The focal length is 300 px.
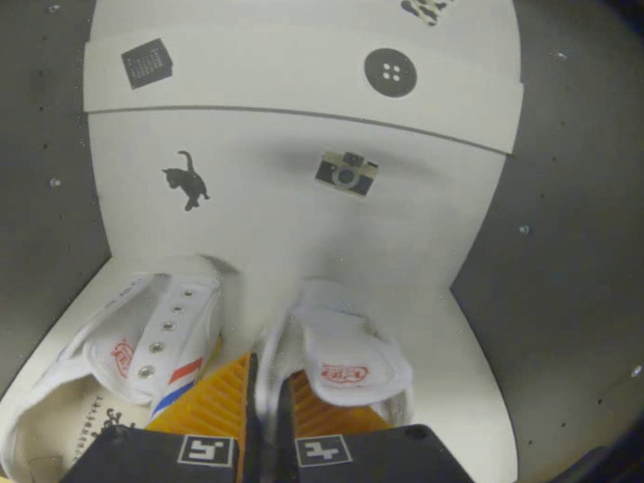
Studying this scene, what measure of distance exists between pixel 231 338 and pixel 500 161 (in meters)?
0.27

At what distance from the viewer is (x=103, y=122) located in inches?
6.83

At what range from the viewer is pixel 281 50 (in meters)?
0.16

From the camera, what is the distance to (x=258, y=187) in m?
0.22

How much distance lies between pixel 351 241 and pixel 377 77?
14.6 centimetres

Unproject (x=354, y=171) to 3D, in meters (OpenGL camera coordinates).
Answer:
(0.024, 0.057, -0.215)

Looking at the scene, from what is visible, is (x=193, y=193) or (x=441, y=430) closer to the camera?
(x=441, y=430)

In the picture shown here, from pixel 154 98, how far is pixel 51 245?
0.15 metres

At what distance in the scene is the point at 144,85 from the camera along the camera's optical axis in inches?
6.41

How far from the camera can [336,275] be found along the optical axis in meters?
0.27

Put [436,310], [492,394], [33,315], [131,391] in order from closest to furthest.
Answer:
[131,391]
[33,315]
[492,394]
[436,310]

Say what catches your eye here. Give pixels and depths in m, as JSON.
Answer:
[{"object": "stickered panel step", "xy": [299, 85], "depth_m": 0.177}, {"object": "white shoes", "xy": [150, 345], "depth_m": 0.139}]

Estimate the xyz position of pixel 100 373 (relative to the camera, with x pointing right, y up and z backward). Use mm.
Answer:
(-101, -74, -104)

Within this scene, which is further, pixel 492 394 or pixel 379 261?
pixel 379 261

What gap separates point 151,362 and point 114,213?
0.17 metres

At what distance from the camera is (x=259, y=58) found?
0.535ft

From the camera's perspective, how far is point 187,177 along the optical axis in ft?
0.69

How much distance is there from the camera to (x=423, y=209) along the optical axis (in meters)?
0.23
